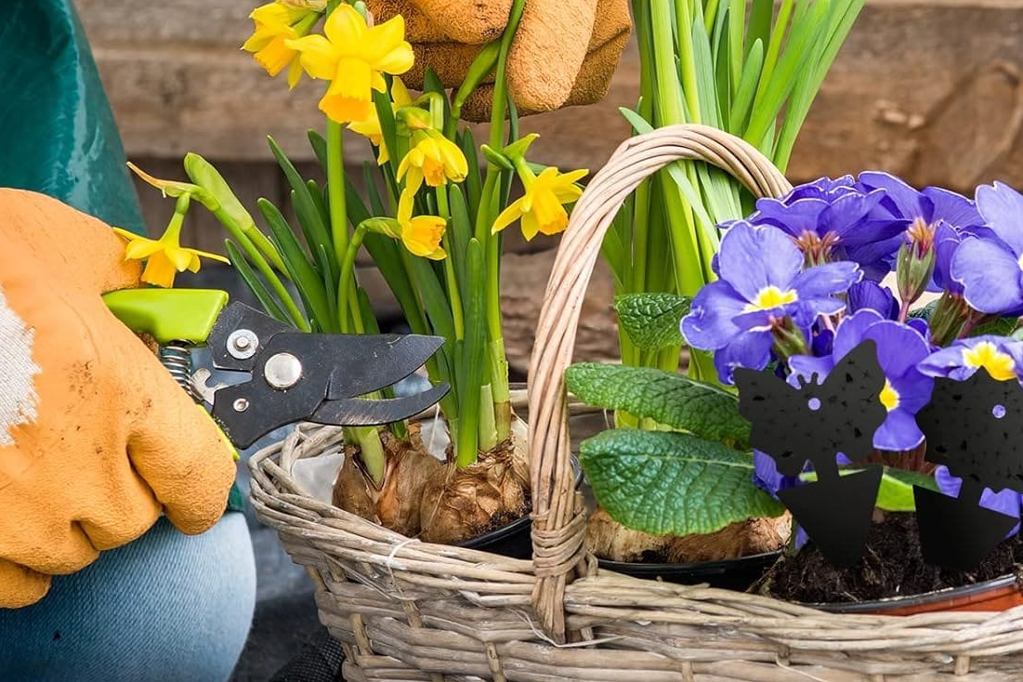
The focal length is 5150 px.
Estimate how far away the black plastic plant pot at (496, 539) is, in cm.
190.2
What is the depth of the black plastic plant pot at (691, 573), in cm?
185.2
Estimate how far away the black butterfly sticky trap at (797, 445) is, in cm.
175.0
